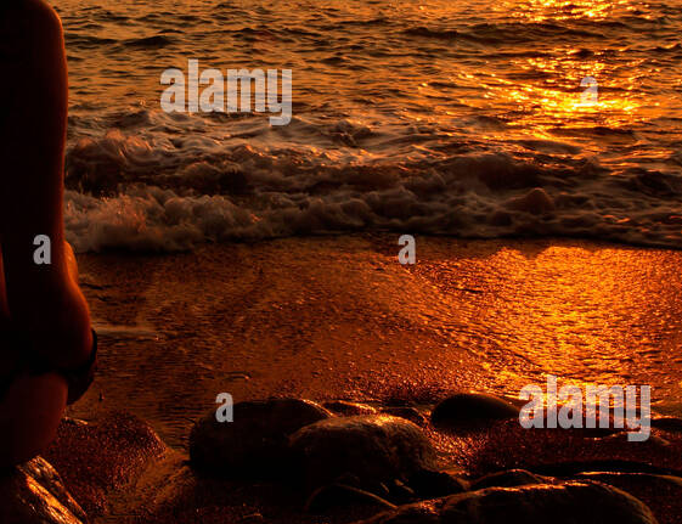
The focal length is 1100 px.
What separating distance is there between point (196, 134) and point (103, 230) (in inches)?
126

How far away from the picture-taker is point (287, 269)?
22.6 ft

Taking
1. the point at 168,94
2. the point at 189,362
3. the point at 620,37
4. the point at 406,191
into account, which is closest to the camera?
the point at 189,362

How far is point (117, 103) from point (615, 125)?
527cm

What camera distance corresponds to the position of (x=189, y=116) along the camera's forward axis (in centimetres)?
1127

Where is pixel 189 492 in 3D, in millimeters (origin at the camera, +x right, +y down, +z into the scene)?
(-539, 808, 3918)

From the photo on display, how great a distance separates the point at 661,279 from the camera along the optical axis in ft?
22.5

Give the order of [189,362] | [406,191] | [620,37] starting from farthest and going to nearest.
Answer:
[620,37] > [406,191] > [189,362]

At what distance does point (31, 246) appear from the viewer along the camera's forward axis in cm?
183

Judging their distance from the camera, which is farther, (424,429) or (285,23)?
(285,23)

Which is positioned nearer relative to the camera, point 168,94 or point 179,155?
point 179,155

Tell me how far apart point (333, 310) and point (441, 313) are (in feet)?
1.92

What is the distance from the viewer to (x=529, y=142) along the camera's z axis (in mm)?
10311

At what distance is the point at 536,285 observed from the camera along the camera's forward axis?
6741 millimetres

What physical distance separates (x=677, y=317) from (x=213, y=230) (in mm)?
3077

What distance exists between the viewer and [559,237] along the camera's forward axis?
7861 mm

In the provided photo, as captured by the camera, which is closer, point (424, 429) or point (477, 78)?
point (424, 429)

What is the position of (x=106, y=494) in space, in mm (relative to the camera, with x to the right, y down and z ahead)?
(-830, 816, 3898)

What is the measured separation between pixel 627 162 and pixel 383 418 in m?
6.18

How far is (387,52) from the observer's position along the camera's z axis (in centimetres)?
1626

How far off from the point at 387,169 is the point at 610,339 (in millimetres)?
3377

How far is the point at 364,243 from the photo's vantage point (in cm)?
751

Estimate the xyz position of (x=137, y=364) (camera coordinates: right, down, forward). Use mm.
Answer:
(-966, 485, 5208)
